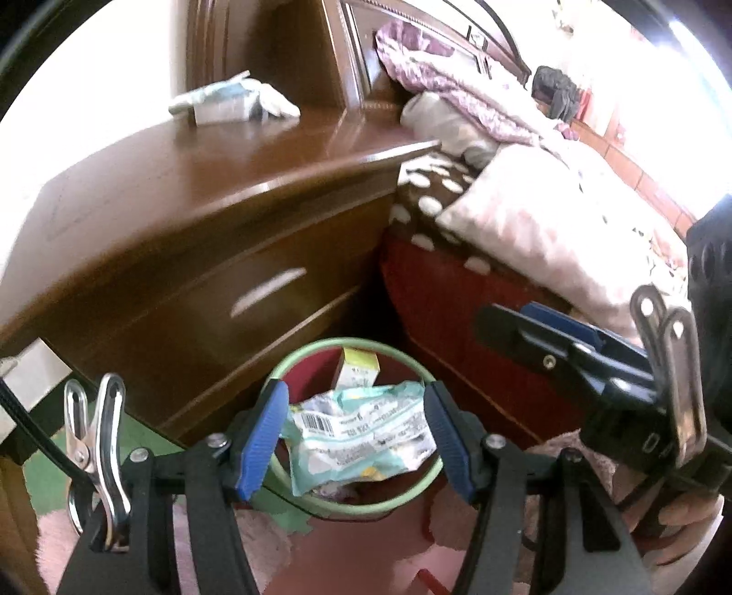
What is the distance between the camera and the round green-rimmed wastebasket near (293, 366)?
36.9 cm
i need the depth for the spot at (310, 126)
24.8 cm
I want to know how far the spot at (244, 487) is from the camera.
6.1 cm
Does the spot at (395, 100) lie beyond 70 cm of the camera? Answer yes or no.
no
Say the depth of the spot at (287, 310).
31.9 cm
